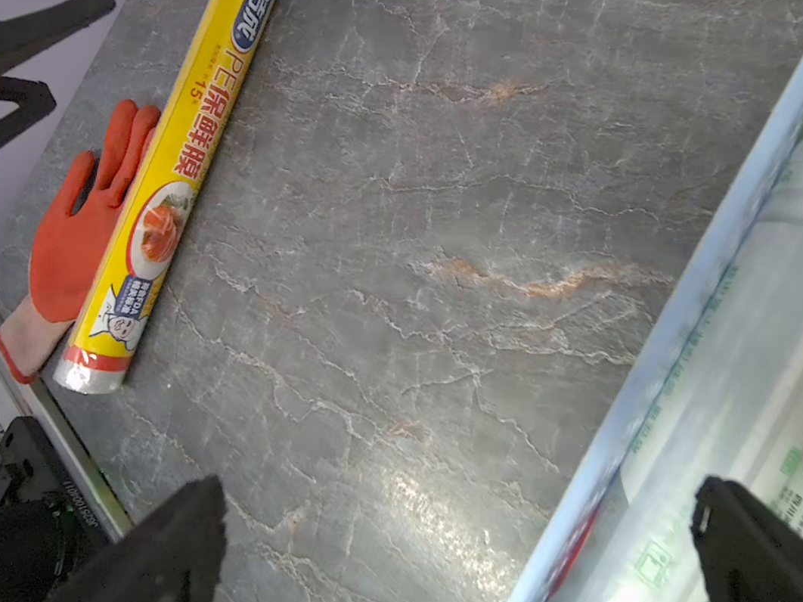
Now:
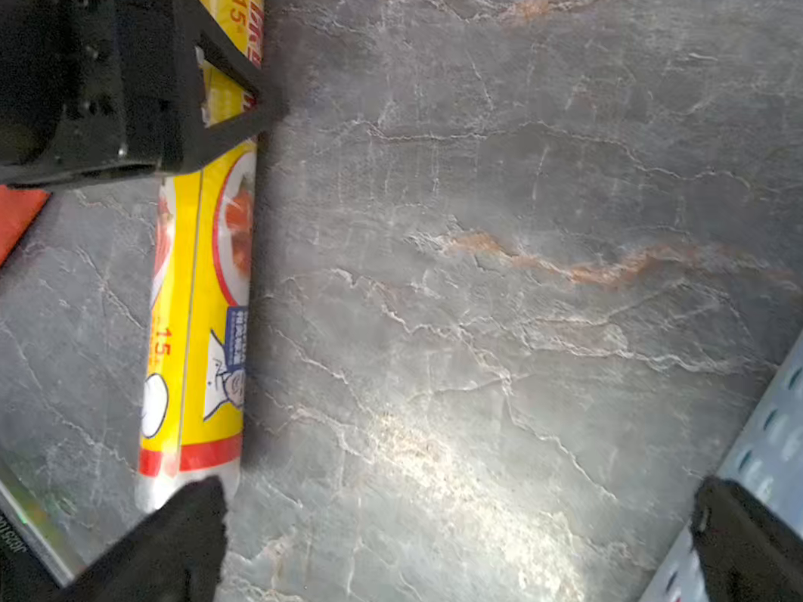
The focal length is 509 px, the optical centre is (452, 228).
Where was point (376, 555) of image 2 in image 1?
[371, 522]
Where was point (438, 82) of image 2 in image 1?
[433, 148]
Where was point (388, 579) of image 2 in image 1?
[379, 541]
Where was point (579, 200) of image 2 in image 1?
[533, 233]
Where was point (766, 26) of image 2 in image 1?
[669, 102]
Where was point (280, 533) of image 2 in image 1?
[297, 505]
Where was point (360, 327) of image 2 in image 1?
[367, 335]
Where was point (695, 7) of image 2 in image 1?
[618, 89]
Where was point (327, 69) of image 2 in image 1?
[354, 140]
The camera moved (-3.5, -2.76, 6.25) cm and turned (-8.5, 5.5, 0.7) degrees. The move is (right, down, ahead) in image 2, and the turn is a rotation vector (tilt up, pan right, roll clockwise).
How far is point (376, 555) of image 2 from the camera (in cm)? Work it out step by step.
Same point in image 1: (371, 522)
Lens distortion: small, but non-square pixels can throw off triangulation
Depth by eye ~ 22.0 cm
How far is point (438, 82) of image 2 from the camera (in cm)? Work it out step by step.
Same point in image 1: (433, 148)
Lens distortion: small, but non-square pixels can throw off triangulation
Depth by eye ~ 23.3 cm
